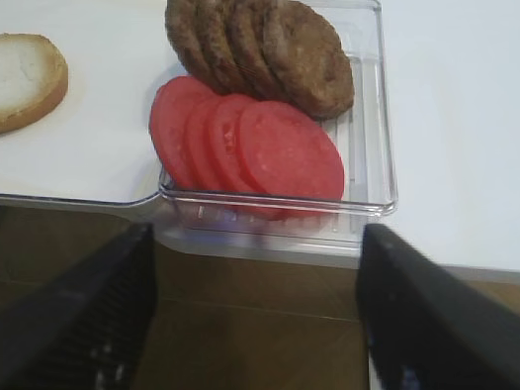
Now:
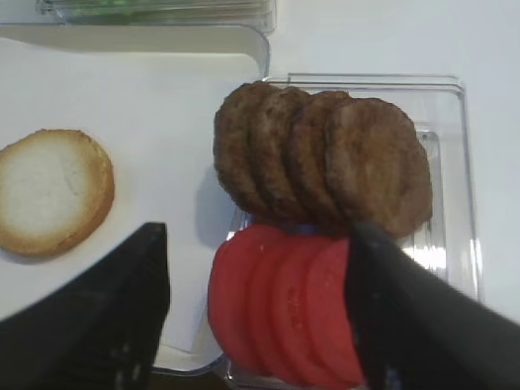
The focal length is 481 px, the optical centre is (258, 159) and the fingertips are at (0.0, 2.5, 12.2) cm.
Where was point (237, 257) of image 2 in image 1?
[177, 96]
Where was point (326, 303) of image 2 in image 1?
[257, 139]
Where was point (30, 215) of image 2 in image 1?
out of view
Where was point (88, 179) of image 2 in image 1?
[44, 69]
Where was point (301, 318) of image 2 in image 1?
[234, 148]
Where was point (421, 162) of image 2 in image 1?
[345, 65]
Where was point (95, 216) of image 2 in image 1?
[47, 97]
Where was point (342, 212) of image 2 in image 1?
[275, 77]
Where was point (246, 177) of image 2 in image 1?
[193, 37]
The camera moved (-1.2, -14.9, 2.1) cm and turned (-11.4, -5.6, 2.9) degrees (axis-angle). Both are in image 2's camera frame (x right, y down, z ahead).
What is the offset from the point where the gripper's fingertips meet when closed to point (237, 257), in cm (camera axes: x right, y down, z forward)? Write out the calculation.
Match in image 1: (177, 96)
Lens distortion: small
Corrected for the turn = (177, 96) rotated by (11.4, 5.6, -2.9) degrees = (217, -1)
Shift in y = -1 - 257 = -258 px
Pixels from centre = -1 - 159 = -160 px
Depth = (focal length · move down - pixels from centre · move ahead) / shift = (481 · (-14.9) - (-160) · 2.1) / (-258) = (-7166.9 - (-336)) / (-258) = -6830.9 / (-258) = 26.5 cm
Right of the camera = (x - centre x) · depth / focal length = (237 - 258) · 26.5 / 481 = -1.2 cm
Down from the camera = (y - centre y) · depth / focal length = (257 - 159) · 26.5 / 481 = 5.4 cm
Offset = (right, down, depth) - fingertips = (-1.2, 5.4, 26.5) - (0.0, 2.5, 12.2) = (-1.2, 2.9, 14.3) cm
Between the fingers? no
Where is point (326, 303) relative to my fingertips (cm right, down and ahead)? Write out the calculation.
Match in image 1: (257, 139)
Lens distortion: small
Corrected for the turn = (257, 139) rotated by (11.4, 5.6, -2.9) degrees = (301, 40)
Shift in y = 40 - 303 = -263 px
Pixels from centre = 40 - 159 = -119 px
Depth = (focal length · move down - pixels from centre · move ahead) / shift = (481 · (-14.9) - (-119) · 2.1) / (-263) = (-7166.9 - (-249.9)) / (-263) = -6917 / (-263) = 26.3 cm
Right of the camera = (x - centre x) · depth / focal length = (326 - 258) · 26.3 / 481 = 3.7 cm
Down from the camera = (y - centre y) · depth / focal length = (303 - 159) · 26.3 / 481 = 7.9 cm
Offset = (right, down, depth) - fingertips = (3.7, 7.9, 26.3) - (0.0, 2.5, 12.2) = (3.7, 5.4, 14.1) cm
Between the fingers? no
